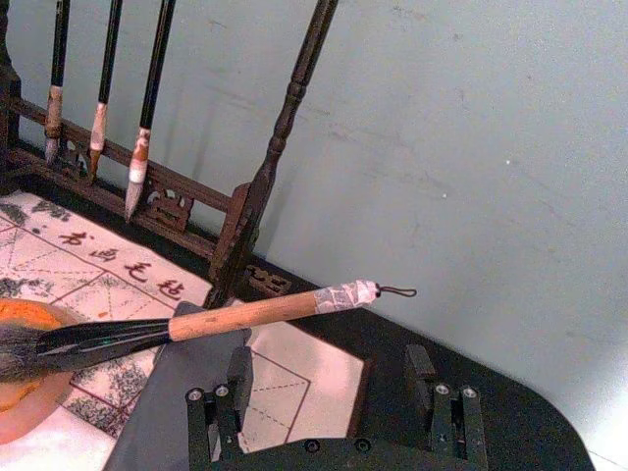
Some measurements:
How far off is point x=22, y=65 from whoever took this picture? 471 mm
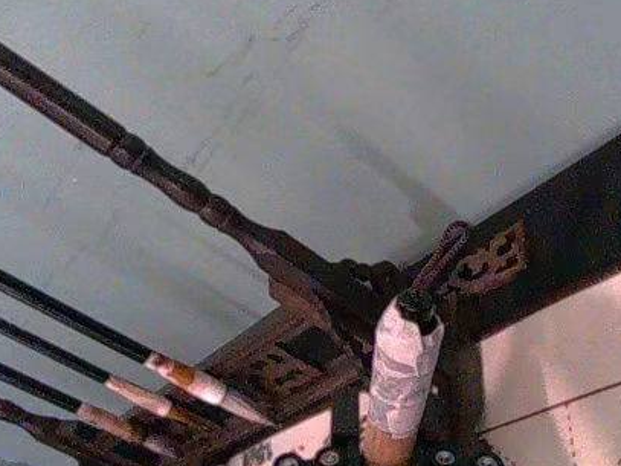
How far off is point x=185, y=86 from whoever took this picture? 355 mm
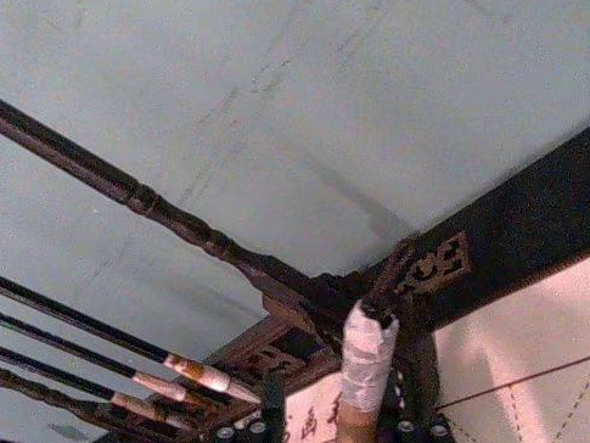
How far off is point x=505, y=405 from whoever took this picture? 245 mm
